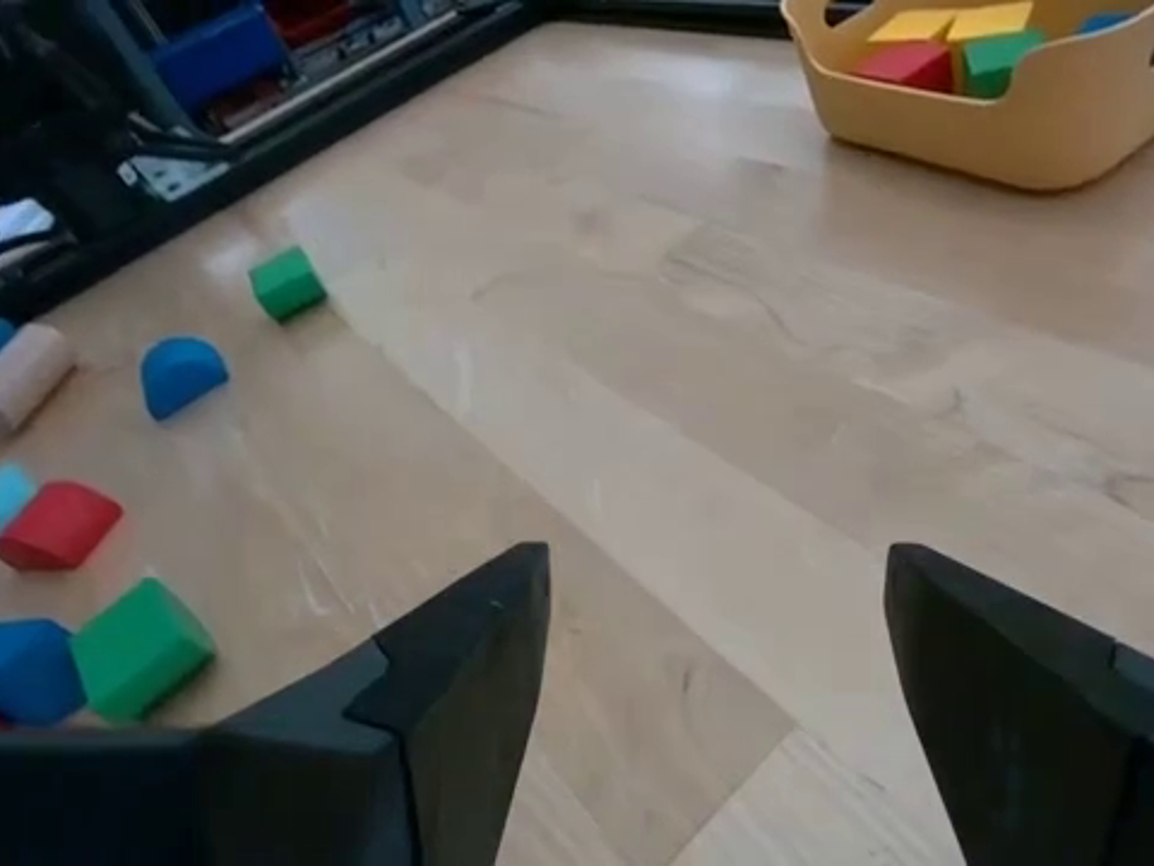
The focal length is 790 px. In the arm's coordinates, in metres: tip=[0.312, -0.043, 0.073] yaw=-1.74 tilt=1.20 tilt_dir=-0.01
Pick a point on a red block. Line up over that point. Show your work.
Red block: pixel (49, 540)
Going straight down, the gripper lands at: (839, 794)
Gap right in the image ~ -0.275 m
Gap up in the image ~ 0.119 m
Image right, in the arm's axes = (cos(yaw), sin(yaw)) = (cos(-1.74), sin(-1.74)) = (-0.168, -0.986)
Image up, in the arm's axes = (-sin(yaw), cos(yaw)) = (0.986, -0.168)
Move = gap right * image right + gap up * image up = -0.275 * (-0.168, -0.986) + 0.119 * (0.986, -0.168) = (0.164, 0.251) m
Target = tip + move = (0.312, -0.043) + (0.164, 0.251) = (0.476, 0.208) m
Length of the move = sqrt(0.164**2 + 0.251**2) = 0.300 m
Already lined up (within 0.02 m)? 0.300 >= 0.02, so no
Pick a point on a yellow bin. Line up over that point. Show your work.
Yellow bin: pixel (1090, 99)
Going straight down, the gripper lands at: (839, 794)
Gap right in the image ~ 0.121 m
Gap up in the image ~ 0.192 m
Image right, in the arm's axes = (cos(yaw), sin(yaw)) = (cos(-1.74), sin(-1.74)) = (-0.168, -0.986)
Image up, in the arm's axes = (-sin(yaw), cos(yaw)) = (0.986, -0.168)
Move = gap right * image right + gap up * image up = 0.121 * (-0.168, -0.986) + 0.192 * (0.986, -0.168) = (0.169, -0.152) m
Target = tip + move = (0.312, -0.043) + (0.169, -0.152) = (0.481, -0.195) m
Length of the move = sqrt(0.169**2 + (-0.152)**2) = 0.227 m
Already lined up (within 0.02 m)? 0.227 >= 0.02, so no
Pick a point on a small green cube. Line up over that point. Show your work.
Small green cube: pixel (289, 289)
Going straight down, the gripper lands at: (839, 794)
Gap right in the image ~ -0.223 m
Gap up in the image ~ 0.264 m
Image right, in the arm's axes = (cos(yaw), sin(yaw)) = (cos(-1.74), sin(-1.74)) = (-0.168, -0.986)
Image up, in the arm's axes = (-sin(yaw), cos(yaw)) = (0.986, -0.168)
Move = gap right * image right + gap up * image up = -0.223 * (-0.168, -0.986) + 0.264 * (0.986, -0.168) = (0.298, 0.176) m
Target = tip + move = (0.312, -0.043) + (0.298, 0.176) = (0.610, 0.133) m
Length of the move = sqrt(0.298**2 + 0.176**2) = 0.346 m
Already lined up (within 0.02 m)? 0.346 >= 0.02, so no
